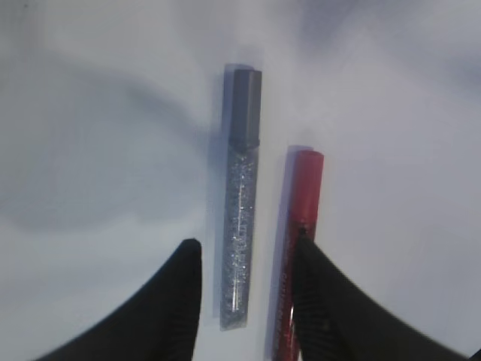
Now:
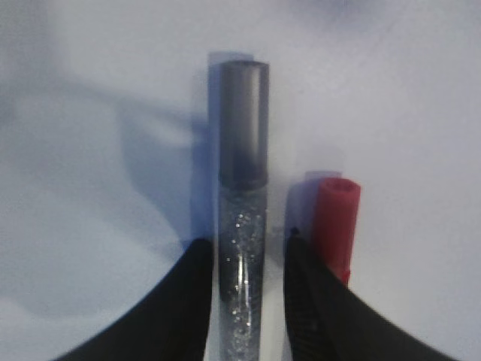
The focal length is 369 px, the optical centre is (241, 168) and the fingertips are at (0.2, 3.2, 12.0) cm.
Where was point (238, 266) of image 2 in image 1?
[236, 201]
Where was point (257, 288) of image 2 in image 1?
[249, 216]
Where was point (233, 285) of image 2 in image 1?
[233, 215]
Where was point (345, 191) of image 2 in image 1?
[314, 156]
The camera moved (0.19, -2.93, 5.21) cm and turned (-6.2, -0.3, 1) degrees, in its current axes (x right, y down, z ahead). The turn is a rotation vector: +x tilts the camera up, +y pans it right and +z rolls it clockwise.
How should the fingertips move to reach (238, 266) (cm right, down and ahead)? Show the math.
Match in image 1: (236, 201)
Lens distortion: small
Without the rotation = (236, 201) rotated by (6.2, 0.3, -1) degrees = (238, 161)
Shift in y = 161 - 266 = -105 px
Pixels from centre = 161 - 168 = -7 px
Depth = (focal length · move down - pixels from centre · move ahead) / shift = (369 · (-2.93) - (-7) · 5.21) / (-105) = (-1081.17 - (-36.47)) / (-105) = -1044.7 / (-105) = 9.9 cm
Right of the camera = (x - centre x) · depth / focal length = (238 - 241) · 9.9 / 369 = -0.1 cm
Down from the camera = (y - centre y) · depth / focal length = (266 - 168) · 9.9 / 369 = 2.6 cm
Offset = (right, down, depth) - fingertips = (-0.1, 2.6, 9.9) - (0.2, 3.2, 12.0) = (-0.3, -0.6, -2.1) cm
Would the fingertips close on that exact spot? maybe
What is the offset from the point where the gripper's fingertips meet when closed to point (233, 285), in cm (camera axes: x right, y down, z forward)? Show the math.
Match in image 1: (233, 215)
Lens distortion: small
Without the rotation = (233, 215) rotated by (6.2, 0.3, -1) degrees = (235, 175)
Shift in y = 175 - 285 = -110 px
Pixels from centre = 175 - 168 = 7 px
Depth = (focal length · move down - pixels from centre · move ahead) / shift = (369 · (-2.93) - 7 · 5.21) / (-110) = (-1081.17 - 36.47) / (-110) = -1117.64 / (-110) = 10.2 cm
Right of the camera = (x - centre x) · depth / focal length = (233 - 241) · 10.2 / 369 = -0.2 cm
Down from the camera = (y - centre y) · depth / focal length = (285 - 168) · 10.2 / 369 = 3.2 cm
Offset = (right, down, depth) - fingertips = (-0.2, 3.2, 10.2) - (0.2, 3.2, 12.0) = (-0.4, 0.0, -1.8) cm
Would the fingertips close on that exact spot? yes
